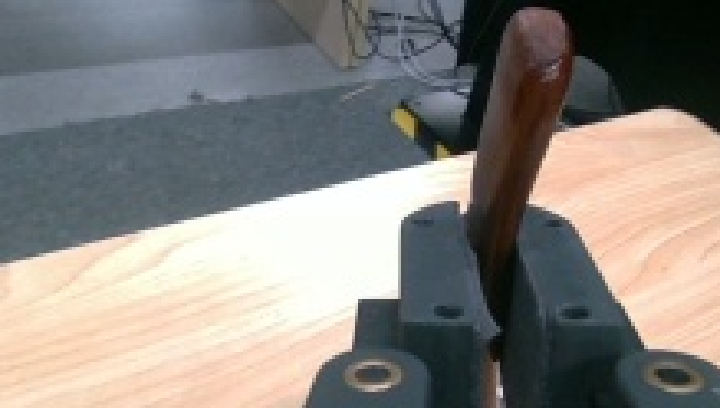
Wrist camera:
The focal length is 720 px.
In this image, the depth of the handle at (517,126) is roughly 0.083 meters.
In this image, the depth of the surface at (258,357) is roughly 0.306 meters.
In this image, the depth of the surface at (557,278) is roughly 0.086 meters.
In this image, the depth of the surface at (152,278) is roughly 0.333 meters.
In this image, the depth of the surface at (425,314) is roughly 0.078 meters.
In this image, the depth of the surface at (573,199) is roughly 0.432 meters.
